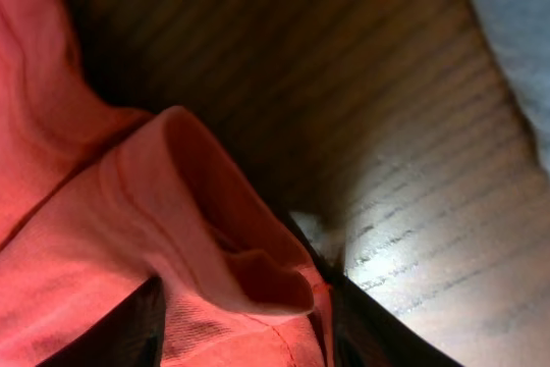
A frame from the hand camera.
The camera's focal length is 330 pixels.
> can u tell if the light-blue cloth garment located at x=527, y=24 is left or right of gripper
right
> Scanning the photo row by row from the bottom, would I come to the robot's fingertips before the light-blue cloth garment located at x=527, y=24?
yes
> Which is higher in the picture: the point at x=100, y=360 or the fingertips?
the fingertips
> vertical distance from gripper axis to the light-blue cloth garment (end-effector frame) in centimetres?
up 7.2 cm
